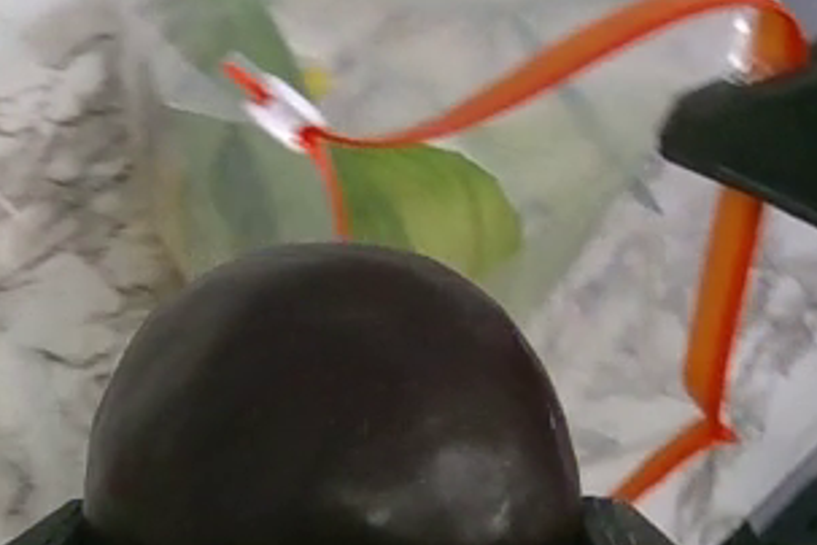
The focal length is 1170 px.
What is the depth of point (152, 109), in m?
0.420
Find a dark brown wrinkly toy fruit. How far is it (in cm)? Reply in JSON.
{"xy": [333, 505], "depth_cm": 11.8}
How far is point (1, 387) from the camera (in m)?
0.401
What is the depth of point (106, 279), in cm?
43.3
